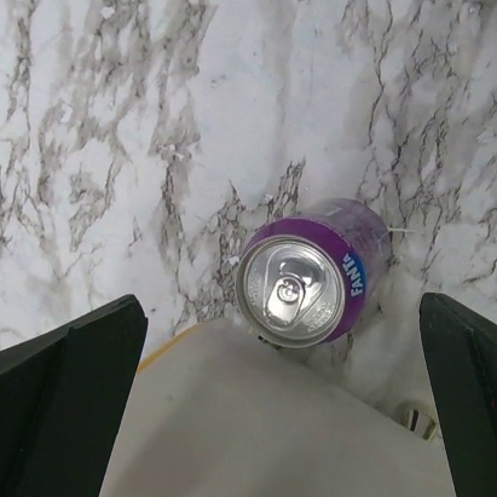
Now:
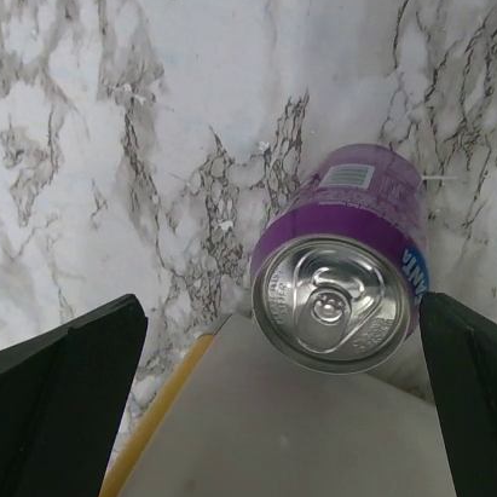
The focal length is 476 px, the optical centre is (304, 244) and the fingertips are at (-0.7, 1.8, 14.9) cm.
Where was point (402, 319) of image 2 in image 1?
[341, 306]
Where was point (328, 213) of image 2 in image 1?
[295, 223]
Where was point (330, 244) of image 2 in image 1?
[293, 244]
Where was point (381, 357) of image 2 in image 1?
[326, 336]
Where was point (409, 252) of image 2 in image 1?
[349, 255]
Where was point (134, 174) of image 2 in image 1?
[167, 214]
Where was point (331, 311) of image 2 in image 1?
[290, 294]
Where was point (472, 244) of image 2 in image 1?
[429, 287]
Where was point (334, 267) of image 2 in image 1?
[295, 261]
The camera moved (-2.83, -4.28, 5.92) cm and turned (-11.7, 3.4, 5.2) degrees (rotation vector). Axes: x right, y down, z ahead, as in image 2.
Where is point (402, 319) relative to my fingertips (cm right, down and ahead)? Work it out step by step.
Same point in image 1: (341, 306)
Lens distortion: small
Without the rotation = (341, 306) rotated by (11.7, -3.4, -5.2) degrees = (314, 206)
Disparity in y = 206 − 319 = -113 px
Pixels from centre = 206 − 244 = -38 px
Depth = (focal length × move down − pixels from centre × move ahead) ÷ disparity = (476 × (-4.28) − (-38) × 5.92) ÷ (-113) = (-2037.28 − (-224.96)) ÷ (-113) = -1812.32 ÷ (-113) = 16.0 cm
Right of the camera = (x − centre x) × depth ÷ focal length = (402 − 304) × 16.0 ÷ 476 = 3.3 cm
Down from the camera = (y − centre y) × depth ÷ focal length = (319 − 244) × 16.0 ÷ 476 = 2.5 cm
Offset = (right, down, depth) − fingertips = (3.3, 2.5, 16.0) − (-0.7, 1.8, 14.9) = (4.0, 0.7, 1.1) cm
Between the fingers? maybe
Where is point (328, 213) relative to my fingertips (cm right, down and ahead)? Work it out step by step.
Same point in image 1: (295, 223)
Lens distortion: small
Without the rotation = (295, 223) rotated by (11.7, -3.4, -5.2) degrees = (259, 125)
Disparity in y = 125 − 213 = -88 px
Pixels from centre = 125 − 244 = -119 px
Depth = (focal length × move down − pixels from centre × move ahead) ÷ disparity = (476 × (-4.28) − (-119) × 5.92) ÷ (-88) = (-2037.28 − (-704.48)) ÷ (-88) = -1332.8 ÷ (-88) = 15.1 cm
Right of the camera = (x − centre x) × depth ÷ focal length = (328 − 304) × 15.1 ÷ 476 = 0.8 cm
Down from the camera = (y − centre y) × depth ÷ focal length = (213 − 244) × 15.1 ÷ 476 = -1.0 cm
Offset = (right, down, depth) − fingertips = (0.8, -1.0, 15.1) − (-0.7, 1.8, 14.9) = (1.5, -2.8, 0.2) cm
Between the fingers? no
